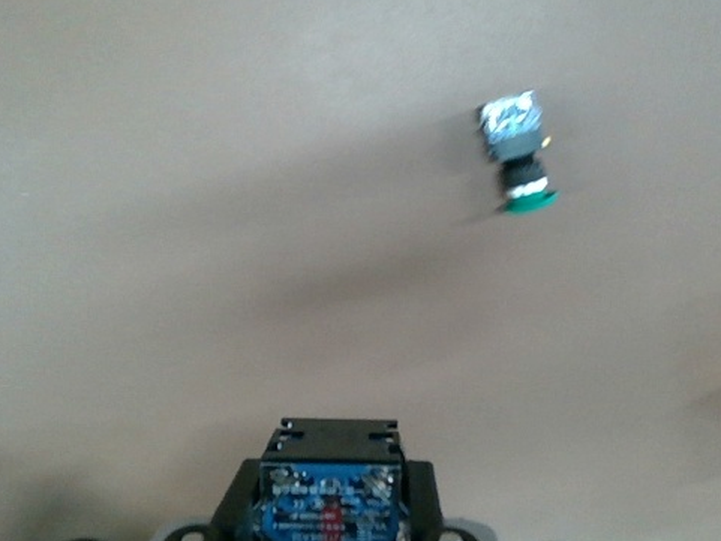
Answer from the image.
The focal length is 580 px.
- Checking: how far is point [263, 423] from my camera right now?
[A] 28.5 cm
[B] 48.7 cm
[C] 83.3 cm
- B
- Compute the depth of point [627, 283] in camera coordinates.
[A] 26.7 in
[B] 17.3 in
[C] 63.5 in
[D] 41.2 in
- B
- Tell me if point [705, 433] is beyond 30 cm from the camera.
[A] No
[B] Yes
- B
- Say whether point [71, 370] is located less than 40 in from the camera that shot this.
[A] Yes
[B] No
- A
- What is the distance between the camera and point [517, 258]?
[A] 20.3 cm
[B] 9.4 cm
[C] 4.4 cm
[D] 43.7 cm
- D
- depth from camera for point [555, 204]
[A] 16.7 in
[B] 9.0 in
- A
